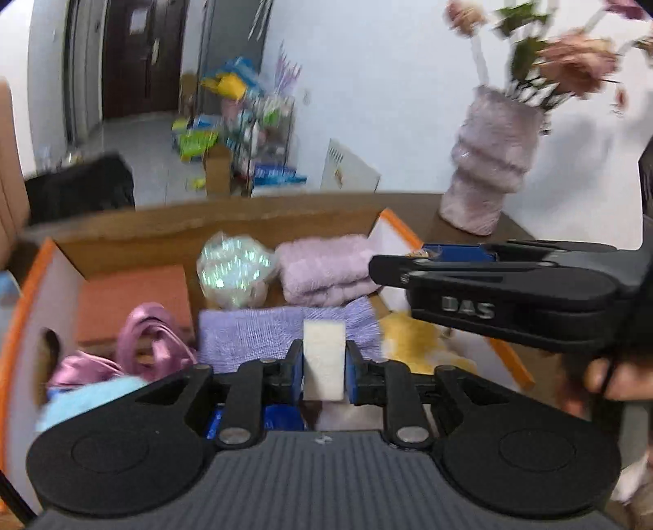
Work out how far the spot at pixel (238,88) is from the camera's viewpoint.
The depth is 1891 millimetres.

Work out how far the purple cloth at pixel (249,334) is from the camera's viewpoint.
The depth is 198 millimetres.

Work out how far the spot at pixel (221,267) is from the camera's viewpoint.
The depth is 226 millimetres.

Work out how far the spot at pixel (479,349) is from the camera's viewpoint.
The depth is 201 millimetres.

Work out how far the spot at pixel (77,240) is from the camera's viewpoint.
The depth is 190 millimetres.

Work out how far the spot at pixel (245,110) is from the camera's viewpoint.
The depth is 1764 millimetres.

